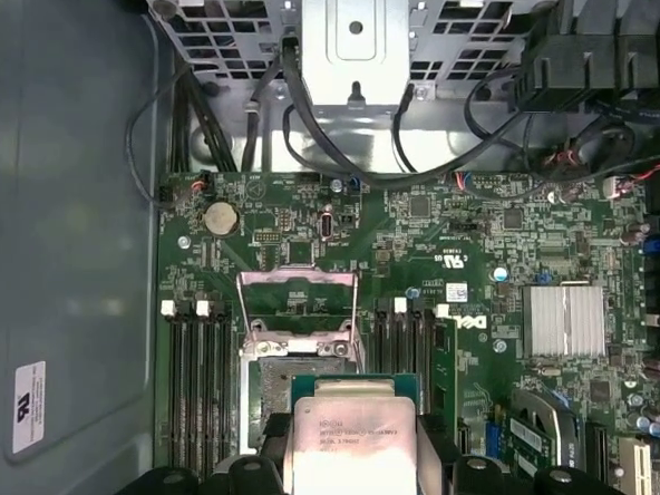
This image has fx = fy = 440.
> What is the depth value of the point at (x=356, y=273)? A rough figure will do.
about 11 inches
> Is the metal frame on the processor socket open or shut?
It's open, with the frame lifted up away from the socket.
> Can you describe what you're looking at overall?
I'm looking down into an open computer chassis with a large green Dell circuit board, memory slots, a silver heatsink and black cables running across the top. My black gripper is holding a processor with a silver metal top near the socket. A plain grey metal surface with a white label is on the left.
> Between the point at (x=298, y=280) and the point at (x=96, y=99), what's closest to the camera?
the point at (x=96, y=99)
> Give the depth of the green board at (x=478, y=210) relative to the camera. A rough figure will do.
about 11 inches
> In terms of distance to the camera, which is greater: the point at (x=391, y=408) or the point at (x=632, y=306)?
the point at (x=632, y=306)
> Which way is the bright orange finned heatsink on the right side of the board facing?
The finned heatsink on the right isn't orange; it's silver, and its fins face up towards me.
